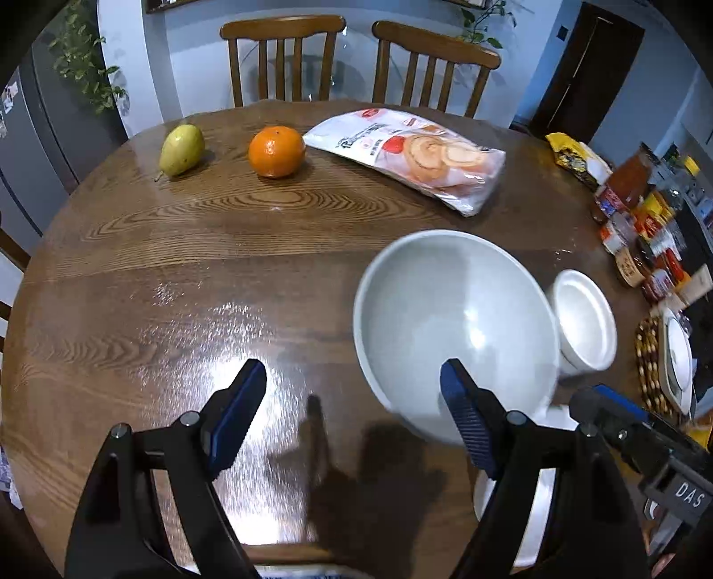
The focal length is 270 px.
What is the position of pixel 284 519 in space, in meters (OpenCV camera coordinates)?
(-0.048, 0.152, 0.129)

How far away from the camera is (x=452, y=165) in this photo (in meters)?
0.234

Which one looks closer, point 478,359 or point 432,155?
point 478,359

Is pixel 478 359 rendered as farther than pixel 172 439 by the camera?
Yes

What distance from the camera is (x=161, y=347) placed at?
0.568 ft

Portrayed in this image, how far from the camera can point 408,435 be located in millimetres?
169

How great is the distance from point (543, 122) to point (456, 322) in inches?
149.39

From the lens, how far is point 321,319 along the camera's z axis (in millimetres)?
203

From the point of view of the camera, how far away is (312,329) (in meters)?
0.199

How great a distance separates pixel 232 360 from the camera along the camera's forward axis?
0.179 meters

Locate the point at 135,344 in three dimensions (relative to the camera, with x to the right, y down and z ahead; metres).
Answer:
(-0.186, 0.044, 0.170)

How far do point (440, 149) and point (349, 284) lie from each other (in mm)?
169

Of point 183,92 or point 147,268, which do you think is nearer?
point 147,268

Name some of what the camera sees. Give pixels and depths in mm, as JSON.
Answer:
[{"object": "round wooden table", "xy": [178, 276], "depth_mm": 204}, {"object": "wide bowl", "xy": [449, 320], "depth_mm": 203}, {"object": "pear", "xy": [182, 148], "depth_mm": 234}]

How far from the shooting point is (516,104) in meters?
1.062

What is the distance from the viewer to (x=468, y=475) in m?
0.155

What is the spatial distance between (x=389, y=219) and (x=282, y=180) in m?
0.125

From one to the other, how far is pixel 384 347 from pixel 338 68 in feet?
4.144
